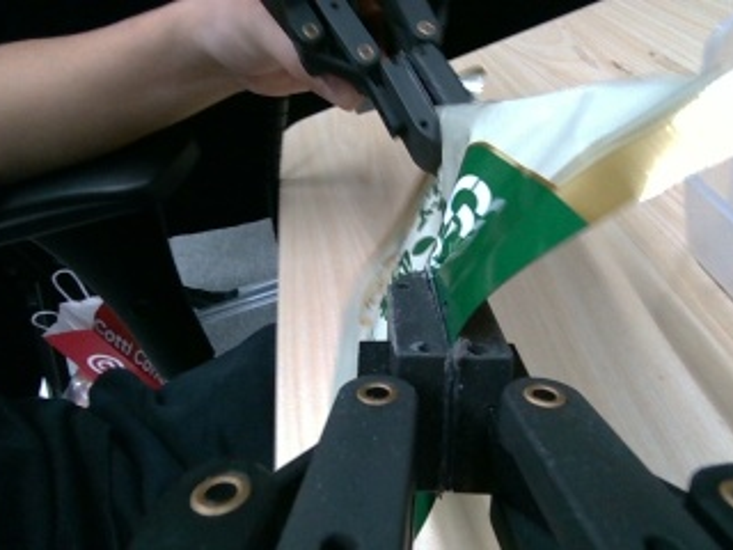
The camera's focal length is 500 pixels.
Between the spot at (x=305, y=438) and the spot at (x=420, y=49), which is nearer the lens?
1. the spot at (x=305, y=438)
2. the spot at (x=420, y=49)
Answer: 2
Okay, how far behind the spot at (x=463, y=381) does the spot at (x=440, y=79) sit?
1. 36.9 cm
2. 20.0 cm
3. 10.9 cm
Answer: 3
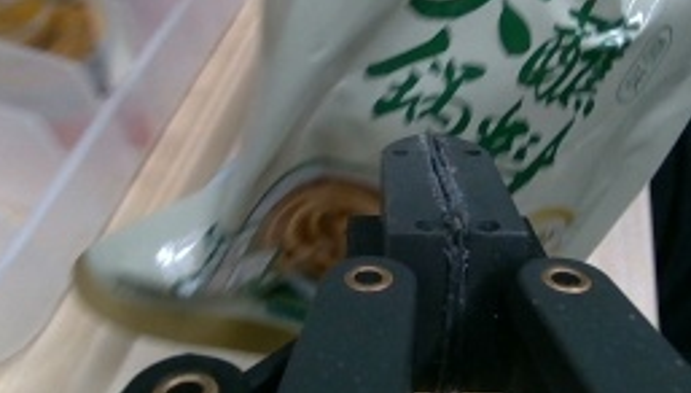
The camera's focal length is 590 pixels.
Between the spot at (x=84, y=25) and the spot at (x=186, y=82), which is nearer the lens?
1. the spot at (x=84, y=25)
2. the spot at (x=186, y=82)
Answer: 1
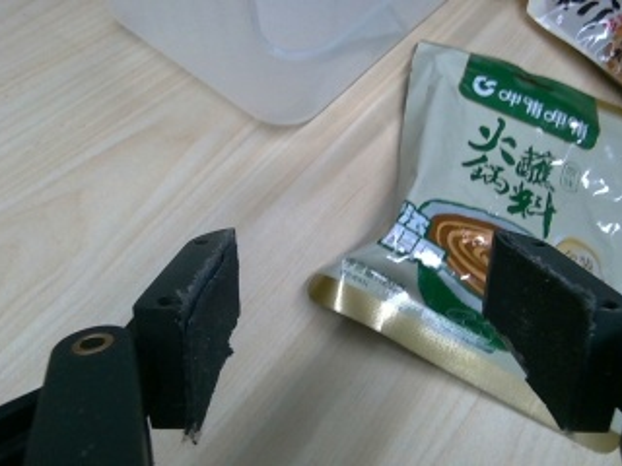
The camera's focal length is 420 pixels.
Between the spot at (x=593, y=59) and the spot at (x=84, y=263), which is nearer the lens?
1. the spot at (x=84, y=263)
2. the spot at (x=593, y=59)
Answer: 1
